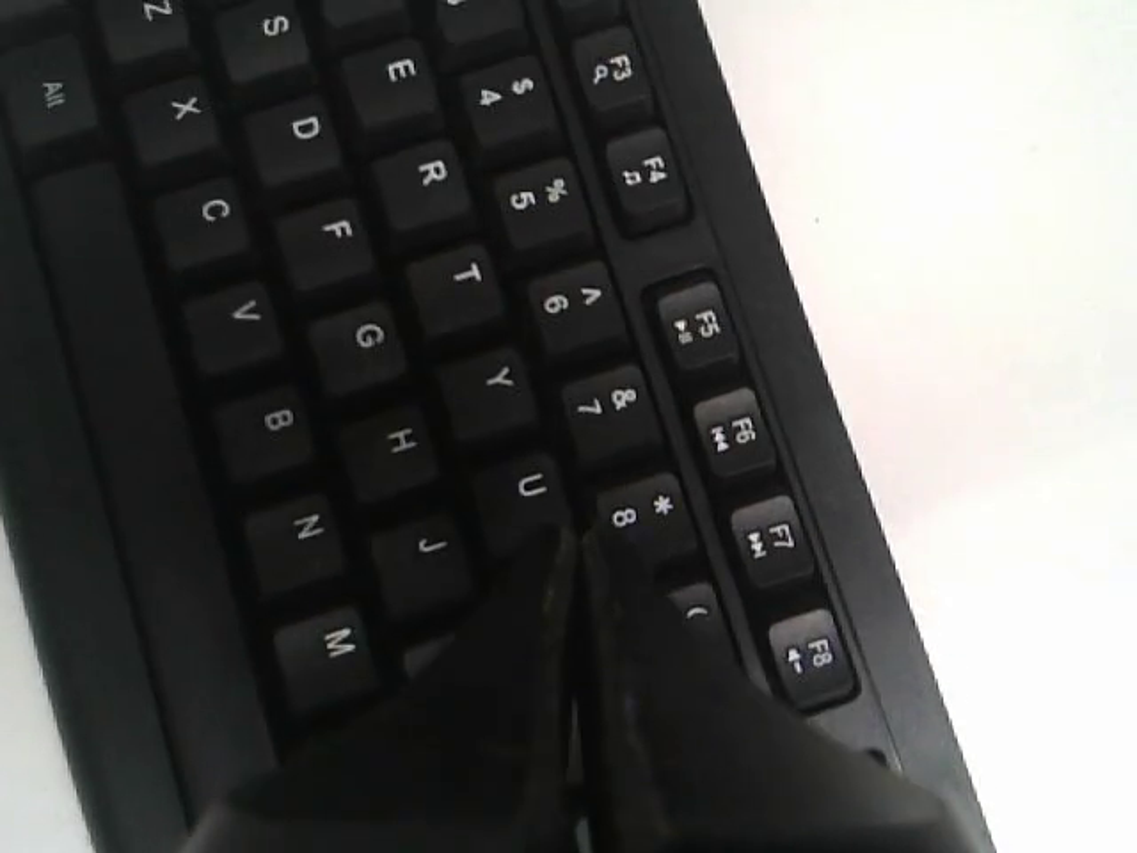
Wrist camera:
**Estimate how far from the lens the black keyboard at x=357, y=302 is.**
15.3 cm or so.

